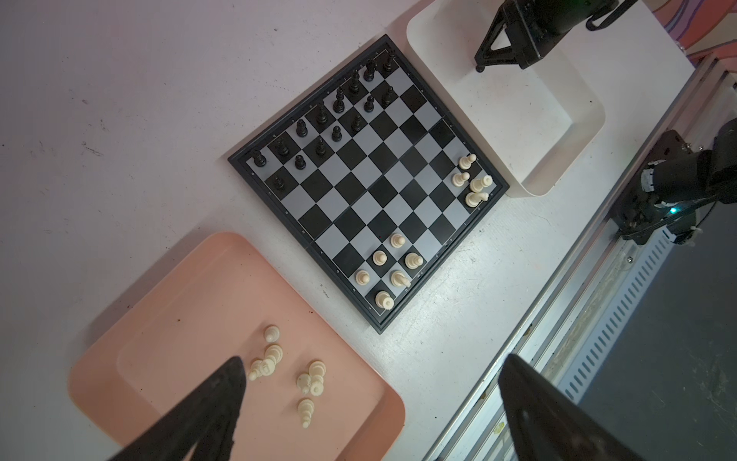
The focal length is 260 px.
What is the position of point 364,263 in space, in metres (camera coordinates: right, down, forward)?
(-0.007, 0.038, 0.298)

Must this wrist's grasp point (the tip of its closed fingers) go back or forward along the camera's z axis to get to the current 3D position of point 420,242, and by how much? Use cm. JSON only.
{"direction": "forward", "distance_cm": 22.0}

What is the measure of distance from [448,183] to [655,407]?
1.425ft

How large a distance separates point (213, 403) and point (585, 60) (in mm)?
611

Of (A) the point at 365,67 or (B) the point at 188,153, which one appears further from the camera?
(A) the point at 365,67

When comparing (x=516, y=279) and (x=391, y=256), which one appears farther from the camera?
(x=516, y=279)

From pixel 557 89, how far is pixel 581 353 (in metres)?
0.364

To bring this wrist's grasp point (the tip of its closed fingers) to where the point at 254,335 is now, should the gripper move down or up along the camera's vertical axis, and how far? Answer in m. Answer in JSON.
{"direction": "down", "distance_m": 0.060}

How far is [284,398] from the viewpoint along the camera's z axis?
0.283 metres

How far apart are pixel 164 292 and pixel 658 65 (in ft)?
2.652

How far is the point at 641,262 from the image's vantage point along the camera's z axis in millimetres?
397

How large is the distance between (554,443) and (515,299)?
32.5 cm

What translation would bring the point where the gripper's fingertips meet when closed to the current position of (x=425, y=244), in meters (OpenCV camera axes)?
(0.069, -0.032, 0.221)

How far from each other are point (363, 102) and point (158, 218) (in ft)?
0.865

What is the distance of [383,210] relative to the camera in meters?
0.309

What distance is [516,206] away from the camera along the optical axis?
1.214 ft

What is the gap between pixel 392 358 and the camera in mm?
314

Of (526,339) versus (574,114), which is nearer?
(526,339)

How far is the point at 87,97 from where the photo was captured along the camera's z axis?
0.923 ft

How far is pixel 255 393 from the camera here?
278 mm

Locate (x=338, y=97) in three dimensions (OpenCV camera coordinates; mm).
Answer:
(-38, -145, 307)

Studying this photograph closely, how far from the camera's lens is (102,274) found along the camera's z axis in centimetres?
26.7

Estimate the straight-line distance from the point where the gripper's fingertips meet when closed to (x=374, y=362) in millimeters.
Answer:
238

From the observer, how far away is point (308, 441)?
28.4 centimetres

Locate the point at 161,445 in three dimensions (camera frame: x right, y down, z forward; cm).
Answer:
(-4.8, 4.6, 5.9)
